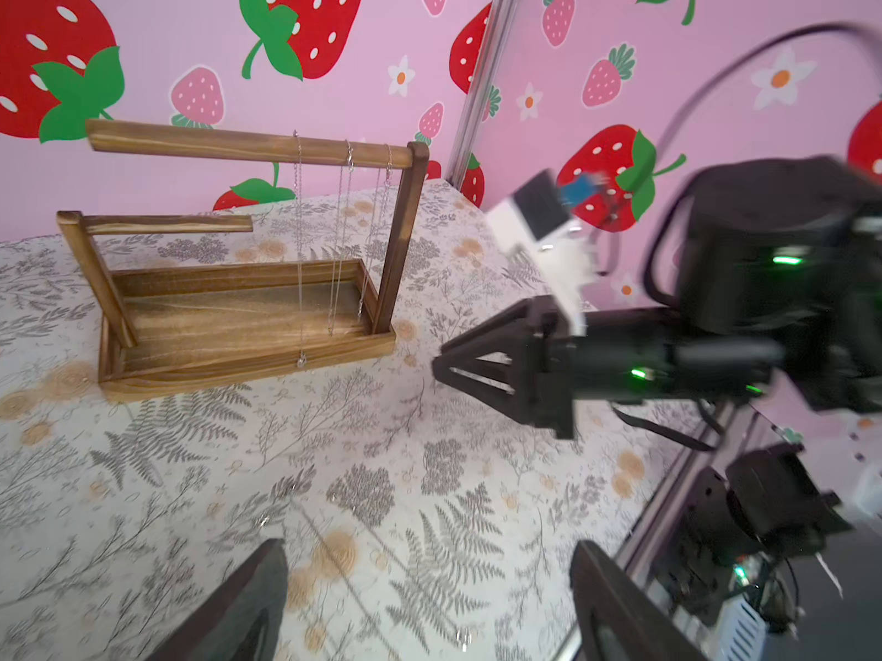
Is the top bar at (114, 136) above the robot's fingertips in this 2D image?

yes

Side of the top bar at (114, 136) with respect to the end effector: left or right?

left

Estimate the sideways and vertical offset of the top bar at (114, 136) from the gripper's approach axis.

left: 199 millimetres; up: 92 millimetres

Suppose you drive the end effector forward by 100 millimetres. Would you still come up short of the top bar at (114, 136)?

yes

